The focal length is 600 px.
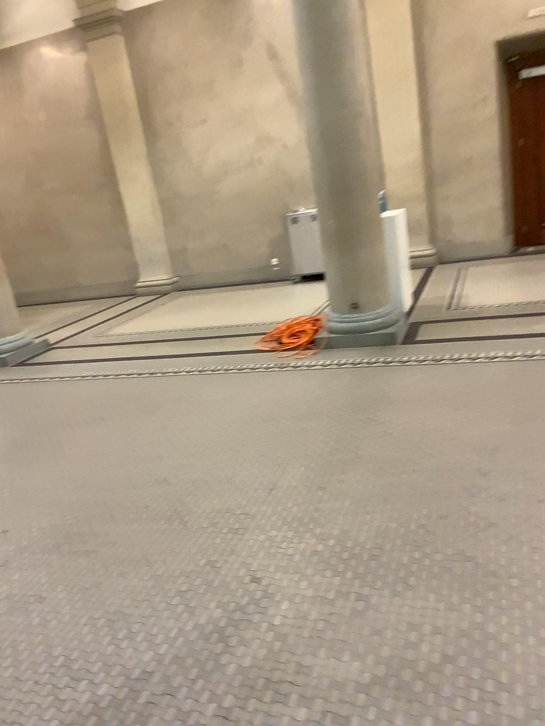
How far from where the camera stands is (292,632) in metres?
2.05

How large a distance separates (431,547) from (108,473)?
6.42 ft

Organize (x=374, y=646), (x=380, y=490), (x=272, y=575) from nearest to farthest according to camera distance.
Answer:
1. (x=374, y=646)
2. (x=272, y=575)
3. (x=380, y=490)

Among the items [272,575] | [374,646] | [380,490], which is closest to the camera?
[374,646]

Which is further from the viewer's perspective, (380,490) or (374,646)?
(380,490)

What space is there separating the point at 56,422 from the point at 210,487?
72.8 inches

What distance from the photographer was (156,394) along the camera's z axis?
4.82 m

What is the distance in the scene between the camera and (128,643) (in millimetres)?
2119

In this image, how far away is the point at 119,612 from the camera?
229 centimetres

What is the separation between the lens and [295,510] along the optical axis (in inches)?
111

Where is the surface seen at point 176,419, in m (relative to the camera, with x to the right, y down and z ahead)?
(-0.67, 0.45, 4.22)

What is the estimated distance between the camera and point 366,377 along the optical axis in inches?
174

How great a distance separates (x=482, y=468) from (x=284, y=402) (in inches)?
63.3

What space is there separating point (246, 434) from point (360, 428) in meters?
0.72

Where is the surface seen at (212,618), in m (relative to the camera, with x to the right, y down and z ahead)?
(-0.21, 0.95, 2.18)

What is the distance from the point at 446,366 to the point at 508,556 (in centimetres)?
226

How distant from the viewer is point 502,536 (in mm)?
2379

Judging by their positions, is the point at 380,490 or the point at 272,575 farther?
the point at 380,490

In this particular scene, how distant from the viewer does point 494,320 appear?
15.9 ft

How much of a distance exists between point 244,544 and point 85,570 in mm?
691

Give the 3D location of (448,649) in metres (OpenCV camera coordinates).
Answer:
(0.55, 0.92, 1.88)

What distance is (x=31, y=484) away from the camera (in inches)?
139
